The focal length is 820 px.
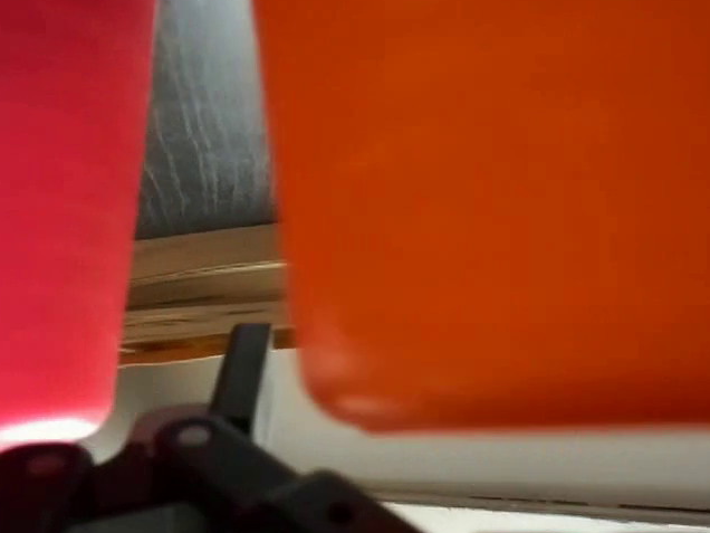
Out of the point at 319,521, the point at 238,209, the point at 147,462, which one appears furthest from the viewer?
the point at 238,209

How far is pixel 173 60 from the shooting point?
200mm

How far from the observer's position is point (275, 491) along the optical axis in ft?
0.310

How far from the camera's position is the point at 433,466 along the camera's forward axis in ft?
2.575

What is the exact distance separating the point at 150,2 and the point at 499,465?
2.041ft

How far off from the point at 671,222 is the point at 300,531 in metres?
0.052

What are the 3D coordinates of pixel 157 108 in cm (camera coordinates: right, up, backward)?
(-5.6, 4.4, -23.0)

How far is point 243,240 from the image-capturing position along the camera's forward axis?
0.338 m

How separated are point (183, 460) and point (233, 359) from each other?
1.17 inches

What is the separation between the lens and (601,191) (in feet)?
0.290

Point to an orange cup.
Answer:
[587,137]

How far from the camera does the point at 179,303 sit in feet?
1.157

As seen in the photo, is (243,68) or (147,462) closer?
(147,462)

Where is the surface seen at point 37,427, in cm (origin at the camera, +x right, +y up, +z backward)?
(-5.4, -2.8, -13.9)

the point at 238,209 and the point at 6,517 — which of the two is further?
the point at 238,209

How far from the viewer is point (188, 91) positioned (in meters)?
0.220

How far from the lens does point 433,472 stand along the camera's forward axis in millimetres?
786

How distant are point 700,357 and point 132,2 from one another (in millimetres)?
118
